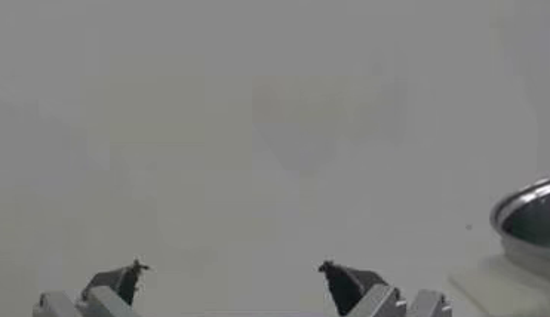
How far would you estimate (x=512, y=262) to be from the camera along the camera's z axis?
337mm

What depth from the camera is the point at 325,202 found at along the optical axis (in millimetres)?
656

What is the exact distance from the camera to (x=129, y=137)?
610mm

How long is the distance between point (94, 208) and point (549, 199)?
0.50m

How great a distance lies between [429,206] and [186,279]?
33.6 centimetres

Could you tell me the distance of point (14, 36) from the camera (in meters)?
0.57

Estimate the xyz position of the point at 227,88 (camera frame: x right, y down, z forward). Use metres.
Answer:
(-0.062, -0.089, 0.619)

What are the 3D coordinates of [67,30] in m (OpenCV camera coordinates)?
(-0.261, -0.161, 0.583)

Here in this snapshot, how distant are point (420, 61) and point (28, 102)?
19.72 inches

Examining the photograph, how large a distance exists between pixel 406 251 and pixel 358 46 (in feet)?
0.91

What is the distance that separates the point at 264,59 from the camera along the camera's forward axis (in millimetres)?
620

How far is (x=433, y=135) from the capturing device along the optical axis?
26.06 inches

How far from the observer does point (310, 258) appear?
26.18 inches

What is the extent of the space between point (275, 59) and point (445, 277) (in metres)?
0.37

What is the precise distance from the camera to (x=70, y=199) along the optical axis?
0.61 m

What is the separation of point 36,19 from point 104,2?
0.09m

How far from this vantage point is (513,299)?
0.30m

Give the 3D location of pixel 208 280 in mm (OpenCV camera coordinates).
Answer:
(-91, 164, 650)
